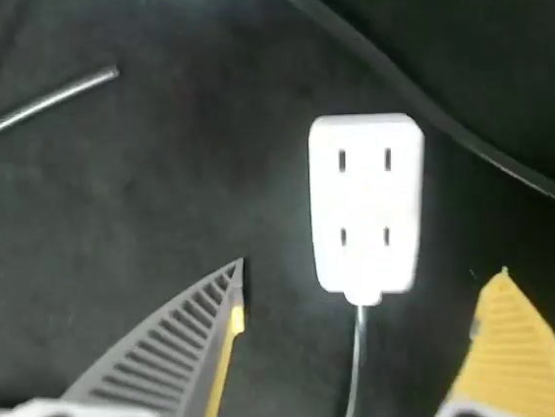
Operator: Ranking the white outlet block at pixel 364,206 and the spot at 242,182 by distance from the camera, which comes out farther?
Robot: The spot at 242,182 is more distant.
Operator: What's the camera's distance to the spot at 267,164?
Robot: It's roughly 14.9 cm from the lens.
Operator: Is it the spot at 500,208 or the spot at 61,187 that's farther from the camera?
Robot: My answer is the spot at 61,187.
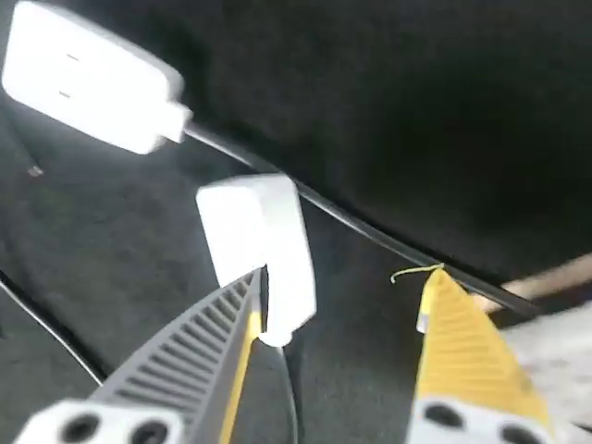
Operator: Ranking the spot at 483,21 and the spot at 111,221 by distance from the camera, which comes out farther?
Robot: The spot at 111,221 is more distant.
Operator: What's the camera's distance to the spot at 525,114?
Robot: It's roughly 13.7 cm from the lens.
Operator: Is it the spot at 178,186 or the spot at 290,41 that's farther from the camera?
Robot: My answer is the spot at 178,186.
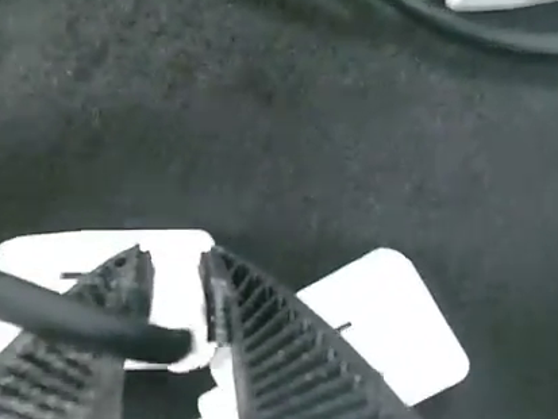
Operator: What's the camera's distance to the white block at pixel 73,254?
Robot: It's roughly 15.6 cm from the lens.
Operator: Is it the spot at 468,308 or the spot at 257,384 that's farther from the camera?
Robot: My answer is the spot at 468,308.
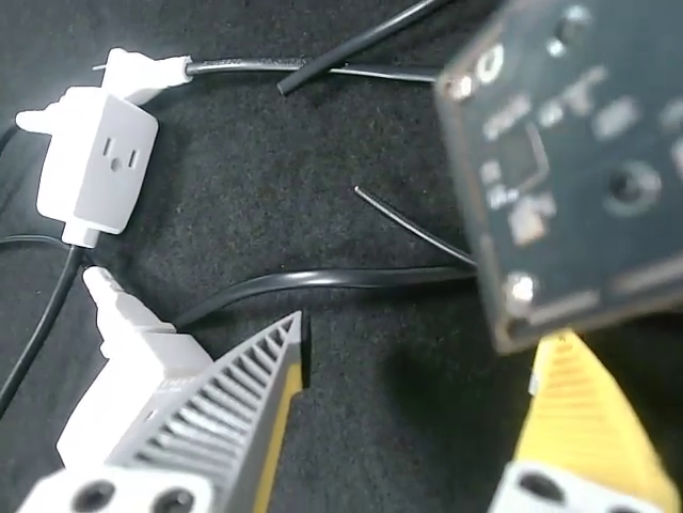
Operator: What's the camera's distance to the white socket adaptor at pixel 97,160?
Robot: It's roughly 17.9 cm from the lens.
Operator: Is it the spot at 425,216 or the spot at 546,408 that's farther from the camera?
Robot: My answer is the spot at 425,216.
